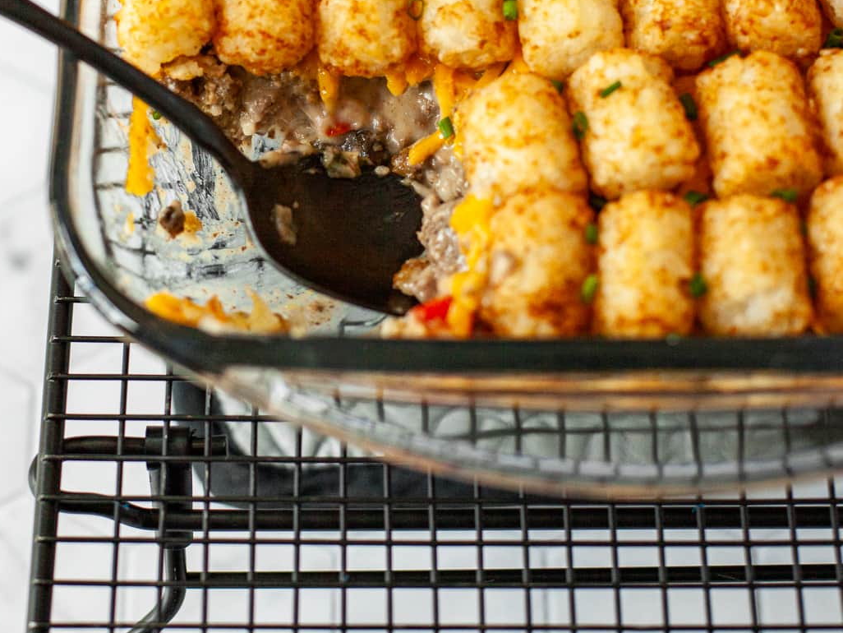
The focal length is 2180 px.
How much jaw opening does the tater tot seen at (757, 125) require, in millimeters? approx. 22 millimeters
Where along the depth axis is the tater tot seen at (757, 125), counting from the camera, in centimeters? approx. 44.1 centimeters
